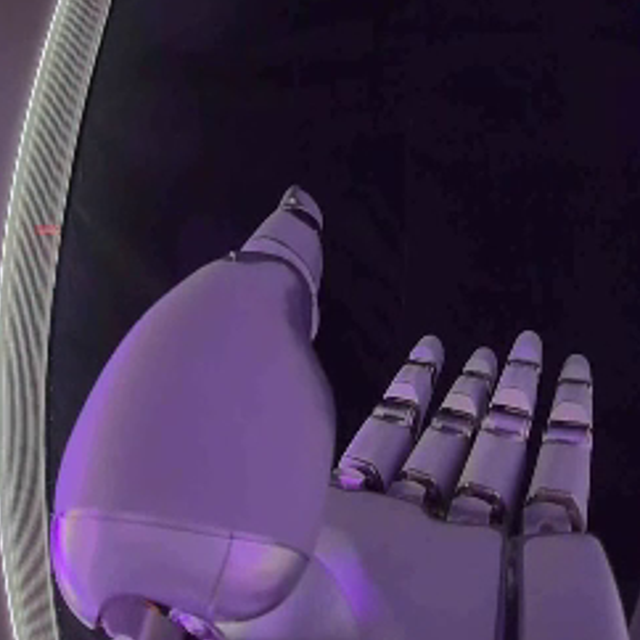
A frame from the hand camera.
Between the surface at (117, 326) and the surface at (236, 88), the lens is nearest to the surface at (236, 88).
Between the surface at (167, 279) and the surface at (522, 67), the lens is nearest to the surface at (522, 67).
Between the surface at (115, 120) and the surface at (522, 78), the lens is nearest to the surface at (522, 78).
Measured from the camera, the surface at (355, 48) is 595 mm away.
